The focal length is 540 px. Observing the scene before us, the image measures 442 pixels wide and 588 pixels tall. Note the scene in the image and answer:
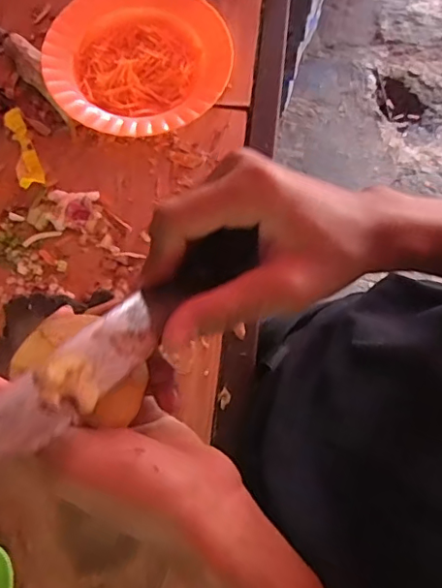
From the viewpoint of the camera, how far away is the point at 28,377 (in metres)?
0.21

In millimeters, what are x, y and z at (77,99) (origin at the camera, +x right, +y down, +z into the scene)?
(-166, -224, 605)

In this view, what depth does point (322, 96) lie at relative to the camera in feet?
5.65

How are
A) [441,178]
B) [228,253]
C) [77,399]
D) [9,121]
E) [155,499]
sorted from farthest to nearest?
[441,178], [9,121], [228,253], [155,499], [77,399]

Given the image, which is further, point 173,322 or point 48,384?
point 173,322

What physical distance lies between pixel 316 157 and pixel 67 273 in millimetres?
1273

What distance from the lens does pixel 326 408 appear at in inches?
14.88

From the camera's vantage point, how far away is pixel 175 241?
24.3 cm

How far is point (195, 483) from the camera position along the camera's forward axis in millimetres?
240

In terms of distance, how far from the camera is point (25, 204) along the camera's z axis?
1.978ft

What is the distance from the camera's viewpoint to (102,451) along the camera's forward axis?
0.749 feet

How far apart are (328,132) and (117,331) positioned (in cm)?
160.5

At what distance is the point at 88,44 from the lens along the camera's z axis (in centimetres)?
63.4

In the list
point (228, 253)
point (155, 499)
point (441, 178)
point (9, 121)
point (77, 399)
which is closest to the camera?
point (77, 399)

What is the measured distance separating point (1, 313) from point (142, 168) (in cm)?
22.1

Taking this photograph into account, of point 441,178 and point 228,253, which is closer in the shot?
point 228,253

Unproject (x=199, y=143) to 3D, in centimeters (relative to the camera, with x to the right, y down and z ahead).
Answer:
(-2.5, -17.4, 61.6)

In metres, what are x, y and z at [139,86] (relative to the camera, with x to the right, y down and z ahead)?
(-0.097, -0.245, 0.622)

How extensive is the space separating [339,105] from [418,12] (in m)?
0.48

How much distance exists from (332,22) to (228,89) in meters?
1.33

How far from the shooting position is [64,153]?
24.48 inches

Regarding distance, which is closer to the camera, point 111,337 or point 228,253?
point 111,337

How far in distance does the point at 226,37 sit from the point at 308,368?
1.389 feet
